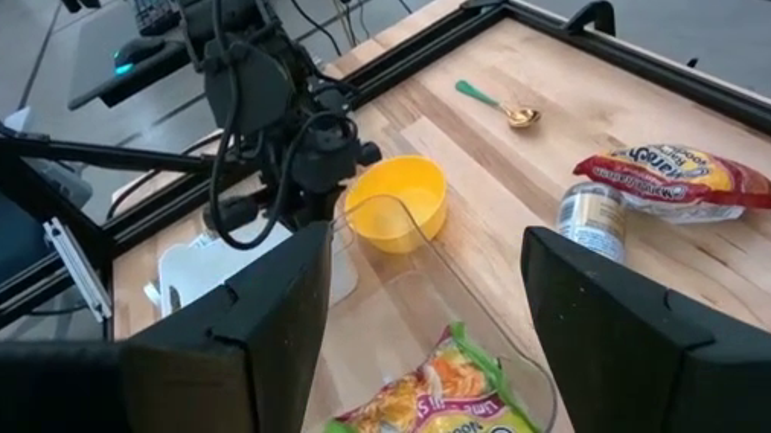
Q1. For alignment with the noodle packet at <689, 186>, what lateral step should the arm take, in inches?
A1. Right 9.3 inches

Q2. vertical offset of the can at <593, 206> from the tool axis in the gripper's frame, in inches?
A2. Down 5.4 inches

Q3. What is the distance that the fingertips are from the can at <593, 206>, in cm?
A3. 37.5 centimetres

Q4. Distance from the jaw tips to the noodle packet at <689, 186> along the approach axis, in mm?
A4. 269 millimetres

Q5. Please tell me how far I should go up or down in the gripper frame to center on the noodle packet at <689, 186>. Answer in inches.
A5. Down 4.1 inches

